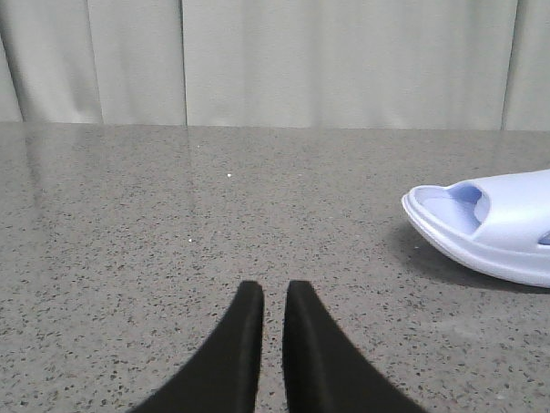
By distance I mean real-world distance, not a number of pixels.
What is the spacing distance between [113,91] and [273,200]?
1.157 feet

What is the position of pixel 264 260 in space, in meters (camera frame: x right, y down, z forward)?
(-0.007, 0.037, 0.313)

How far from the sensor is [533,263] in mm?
277

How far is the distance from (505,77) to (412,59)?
0.126 m

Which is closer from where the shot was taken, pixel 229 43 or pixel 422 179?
pixel 422 179

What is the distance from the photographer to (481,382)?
0.713 feet

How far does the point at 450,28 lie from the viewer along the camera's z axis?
57.4 cm

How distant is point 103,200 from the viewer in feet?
1.323

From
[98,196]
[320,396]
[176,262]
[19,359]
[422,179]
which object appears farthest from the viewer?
[422,179]

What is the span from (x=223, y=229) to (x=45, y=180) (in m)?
0.214

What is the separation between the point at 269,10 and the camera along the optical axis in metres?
0.569

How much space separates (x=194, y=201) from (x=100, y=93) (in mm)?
327

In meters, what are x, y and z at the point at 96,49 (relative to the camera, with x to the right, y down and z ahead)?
(-0.242, -0.212, 0.604)

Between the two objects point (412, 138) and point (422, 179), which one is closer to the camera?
point (422, 179)

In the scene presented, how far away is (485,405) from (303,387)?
0.161m

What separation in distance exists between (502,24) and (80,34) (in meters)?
0.551

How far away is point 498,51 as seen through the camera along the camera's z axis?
22.88 inches

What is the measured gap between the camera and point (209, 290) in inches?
11.07

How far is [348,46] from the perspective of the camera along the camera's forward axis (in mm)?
591

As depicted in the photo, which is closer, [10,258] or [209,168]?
[10,258]

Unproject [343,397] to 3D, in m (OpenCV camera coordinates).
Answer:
(0.010, 0.028, 0.069)

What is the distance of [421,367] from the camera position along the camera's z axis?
0.225m

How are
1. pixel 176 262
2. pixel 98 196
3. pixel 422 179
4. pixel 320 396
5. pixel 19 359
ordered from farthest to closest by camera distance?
pixel 422 179 → pixel 98 196 → pixel 176 262 → pixel 19 359 → pixel 320 396
